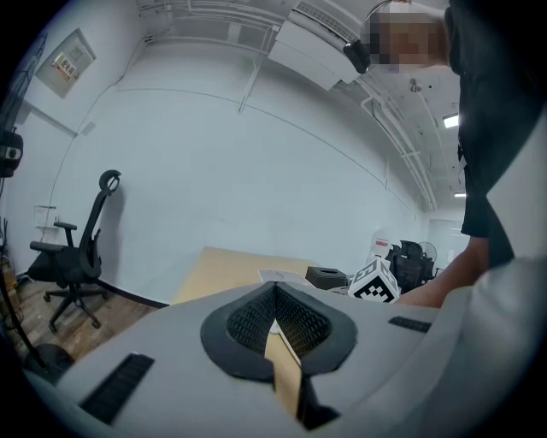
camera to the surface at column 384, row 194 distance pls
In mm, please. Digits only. 1861
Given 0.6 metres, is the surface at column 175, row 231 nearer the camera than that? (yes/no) No
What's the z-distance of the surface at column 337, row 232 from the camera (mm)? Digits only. 1453
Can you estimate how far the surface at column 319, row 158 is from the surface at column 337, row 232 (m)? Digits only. 0.882
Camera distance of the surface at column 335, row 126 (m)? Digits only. 1.423
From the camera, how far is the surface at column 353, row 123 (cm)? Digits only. 156.2
